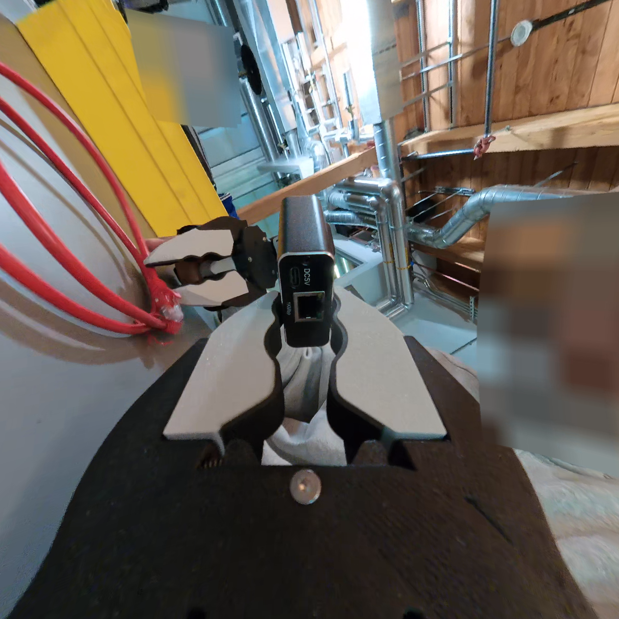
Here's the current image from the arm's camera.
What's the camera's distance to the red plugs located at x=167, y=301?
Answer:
0.192 meters
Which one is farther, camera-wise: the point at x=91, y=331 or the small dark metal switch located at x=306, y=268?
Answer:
the point at x=91, y=331
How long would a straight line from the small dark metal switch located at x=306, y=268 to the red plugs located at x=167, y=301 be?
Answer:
0.140 meters
